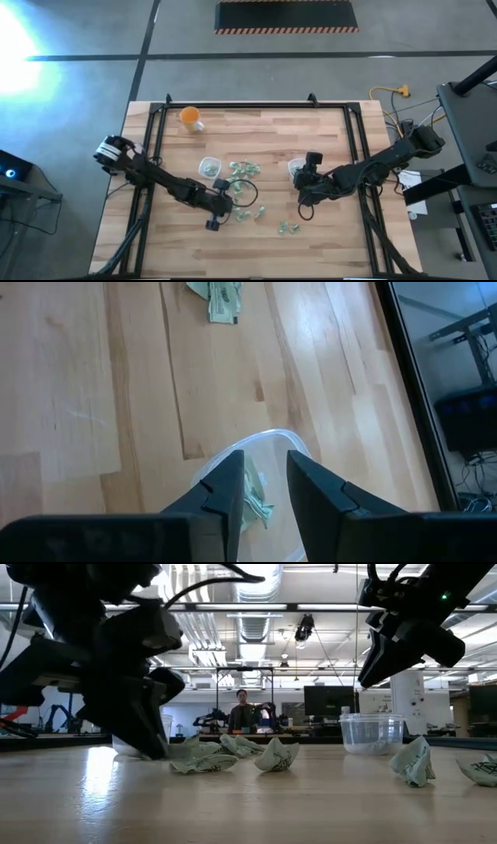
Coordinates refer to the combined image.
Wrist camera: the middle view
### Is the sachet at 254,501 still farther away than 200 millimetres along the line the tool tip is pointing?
No

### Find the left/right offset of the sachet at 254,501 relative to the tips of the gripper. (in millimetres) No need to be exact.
Around 4 millimetres left.

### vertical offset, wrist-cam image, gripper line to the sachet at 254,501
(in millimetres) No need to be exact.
85 millimetres down relative to the gripper axis.

